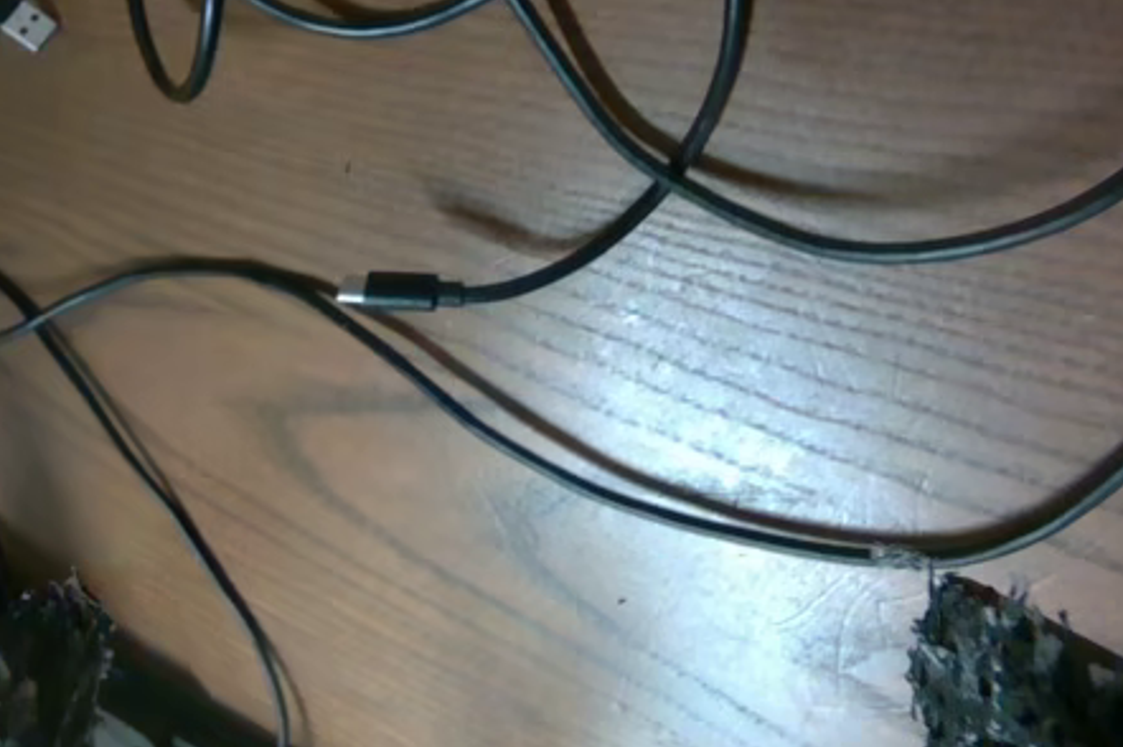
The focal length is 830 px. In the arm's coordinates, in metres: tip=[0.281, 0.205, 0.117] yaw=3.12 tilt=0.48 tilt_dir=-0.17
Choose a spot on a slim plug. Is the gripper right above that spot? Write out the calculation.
Slim plug: pixel (390, 293)
Going straight down, the gripper lands at: (732, 339)
Error right in the picture ≈ -0.079 m
Error up in the picture ≈ 0.008 m
Picture right, in the arm's axes = (cos(yaw), sin(yaw)) = (cos(3.12), sin(3.12)) = (-1.000, 0.022)
Picture up, in the arm's axes = (-sin(yaw), cos(yaw)) = (-0.022, -1.000)
Move = error right × picture right + error up × picture up = -0.079 × (-1.000, 0.022) + 0.008 × (-0.022, -1.000) = (0.079, -0.010) m
Target = tip + move = (0.281, 0.205) + (0.079, -0.010) = (0.360, 0.195) m
Length of the move = √(0.079² + (-0.010)²) = 0.080 m
Lined up (within 0.02 m)? 0.080 ≥ 0.02, so no
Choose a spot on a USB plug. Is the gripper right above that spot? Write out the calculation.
USB plug: pixel (3, 11)
Going straight down, the gripper lands at: (732, 339)
Error right in the picture ≈ -0.237 m
Error up in the picture ≈ 0.079 m
Picture right, in the arm's axes = (cos(yaw), sin(yaw)) = (cos(3.12), sin(3.12)) = (-1.000, 0.022)
Picture up, in the arm's axes = (-sin(yaw), cos(yaw)) = (-0.022, -1.000)
Move = error right × picture right + error up × picture up = -0.237 × (-1.000, 0.022) + 0.079 × (-0.022, -1.000) = (0.235, -0.084) m
Target = tip + move = (0.281, 0.205) + (0.235, -0.084) = (0.516, 0.121) m
Length of the move = √(0.235² + (-0.084)²) = 0.250 m
Lined up (within 0.02 m)? 0.250 ≥ 0.02, so no
